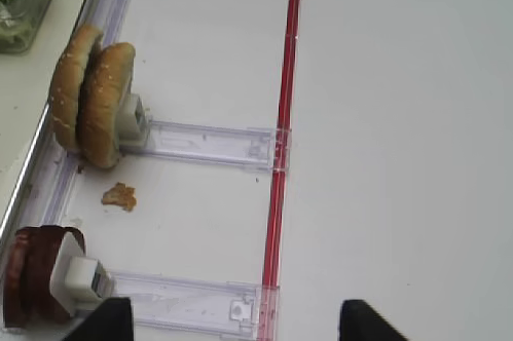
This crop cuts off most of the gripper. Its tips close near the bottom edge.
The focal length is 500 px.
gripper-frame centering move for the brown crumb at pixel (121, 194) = 0.086 m to the left; 0.063 m down.
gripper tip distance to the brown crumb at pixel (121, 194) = 0.280 m.
